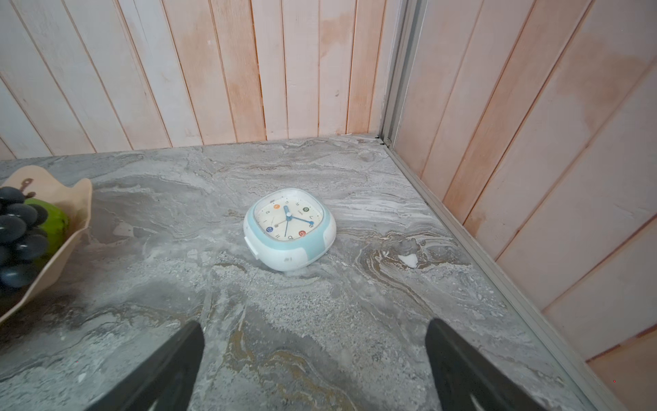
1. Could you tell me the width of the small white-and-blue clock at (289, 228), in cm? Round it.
To fit around the small white-and-blue clock at (289, 228), the fingers should spread 10 cm.
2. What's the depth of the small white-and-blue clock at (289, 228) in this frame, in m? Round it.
The camera sees the small white-and-blue clock at (289, 228) at a depth of 0.25 m.
